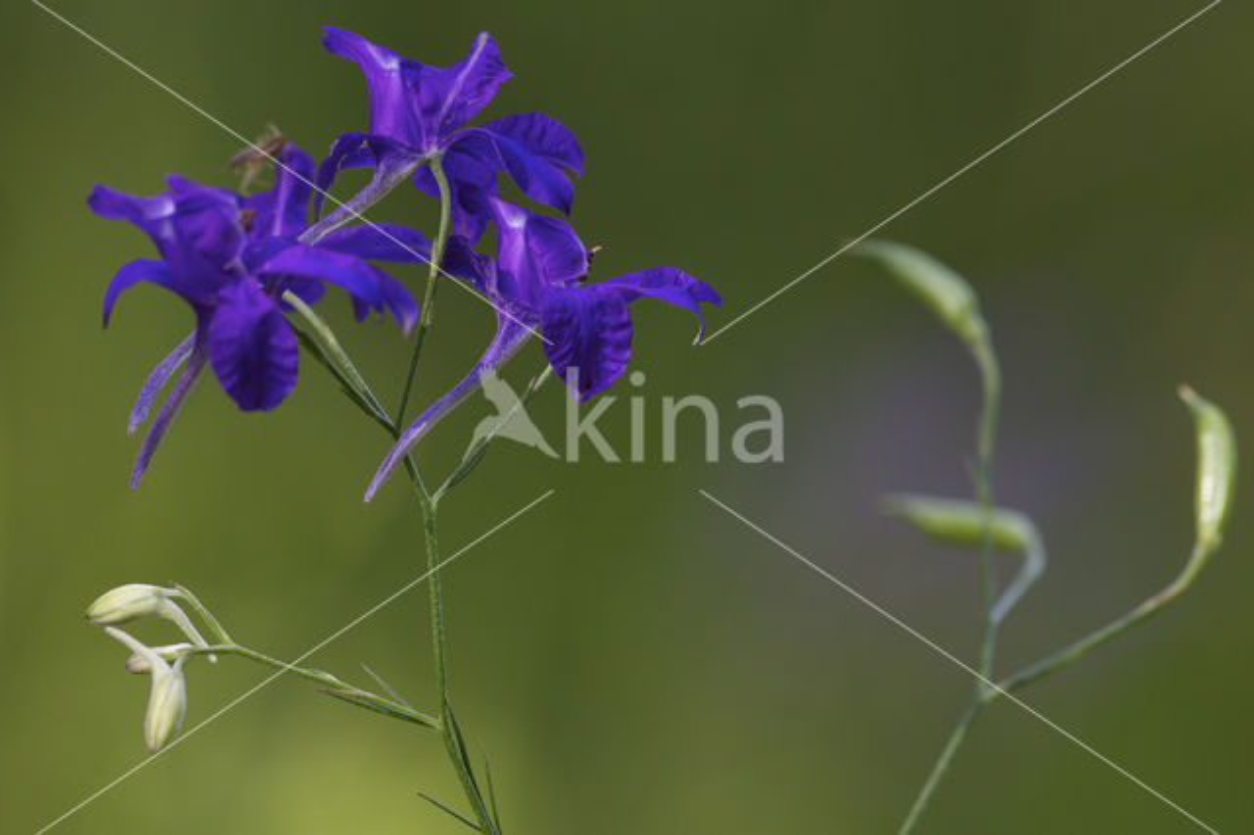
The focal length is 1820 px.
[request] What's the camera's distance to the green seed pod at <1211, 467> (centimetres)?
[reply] Maybe 16.0 cm.
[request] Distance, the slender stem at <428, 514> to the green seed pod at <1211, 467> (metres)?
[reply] 0.068 m or so.
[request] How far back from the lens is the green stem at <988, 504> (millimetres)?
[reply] The depth is 168 mm.
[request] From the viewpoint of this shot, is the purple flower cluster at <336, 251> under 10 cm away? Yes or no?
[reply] No
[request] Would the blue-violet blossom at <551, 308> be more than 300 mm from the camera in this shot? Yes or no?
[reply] No
